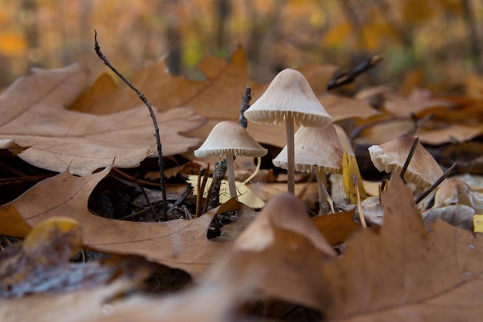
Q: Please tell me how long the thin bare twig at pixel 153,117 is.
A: 87 millimeters
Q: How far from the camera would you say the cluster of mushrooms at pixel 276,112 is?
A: 293 millimeters
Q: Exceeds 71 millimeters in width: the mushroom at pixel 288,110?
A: nope
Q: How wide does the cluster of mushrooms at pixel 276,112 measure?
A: 62 millimeters
